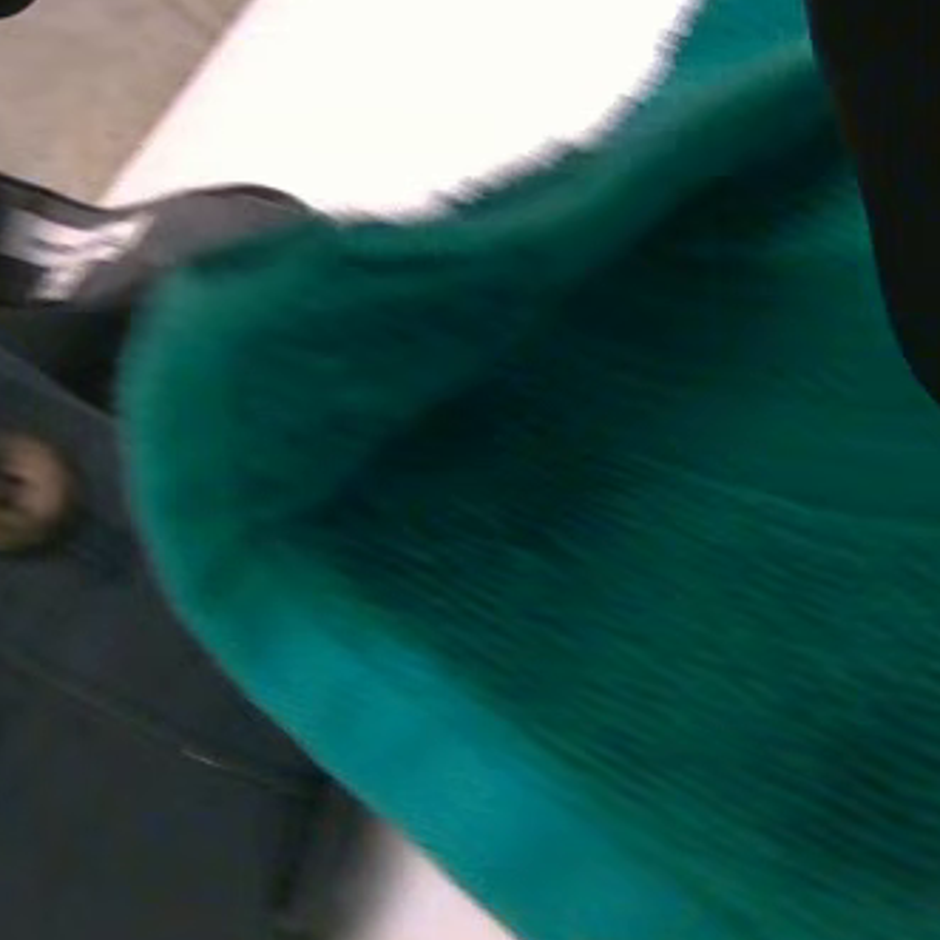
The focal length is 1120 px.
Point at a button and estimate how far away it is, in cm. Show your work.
Pixel: (4, 487)
Endpoints: (5, 430), (5, 552)
Size in the image = 552 - 430 = 122 px
Actual size ~ 1.8 cm
Distance from the camera = focal length * actual size / size in the image = 1120 * 1.8 / 122 = 16.5 cm
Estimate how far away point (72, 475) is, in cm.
16.9
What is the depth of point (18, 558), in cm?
16.6
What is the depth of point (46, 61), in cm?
61.2
